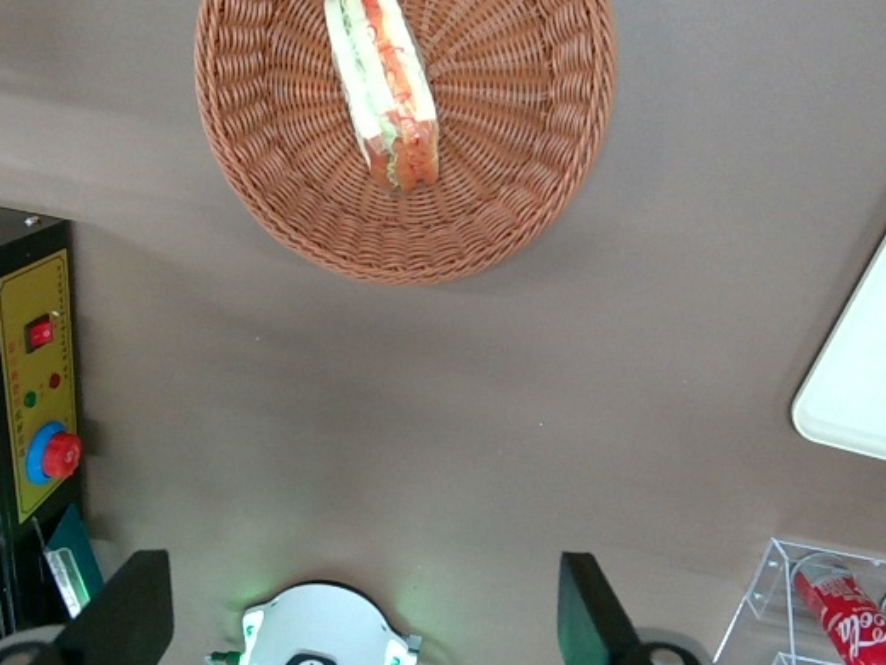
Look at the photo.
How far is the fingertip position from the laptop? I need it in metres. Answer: No laptop in view, so I can't say.
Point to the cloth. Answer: I'd need a view that shows the cloth, and this one doesn't.
